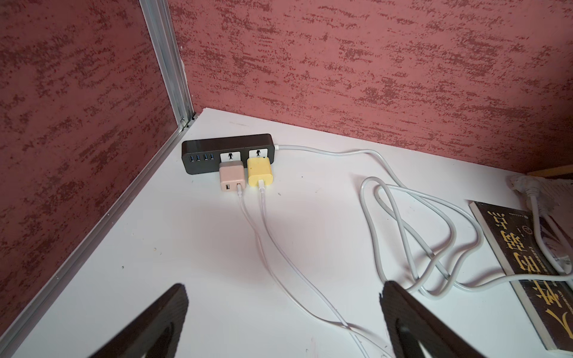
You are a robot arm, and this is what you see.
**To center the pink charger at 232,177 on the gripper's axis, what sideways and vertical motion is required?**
Move 8.7 centimeters left and 6.4 centimeters down.

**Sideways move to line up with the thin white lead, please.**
3.6 centimeters left, roughly.

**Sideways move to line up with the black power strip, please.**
9.8 centimeters left, roughly.

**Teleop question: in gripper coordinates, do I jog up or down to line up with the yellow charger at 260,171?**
It's down.

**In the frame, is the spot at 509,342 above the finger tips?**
No.

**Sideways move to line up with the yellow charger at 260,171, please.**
4.2 centimeters left, roughly.

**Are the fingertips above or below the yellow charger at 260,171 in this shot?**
In the shot, the fingertips are below the yellow charger at 260,171.

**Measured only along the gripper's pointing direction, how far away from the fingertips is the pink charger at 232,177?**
Close to 24.0 centimeters.

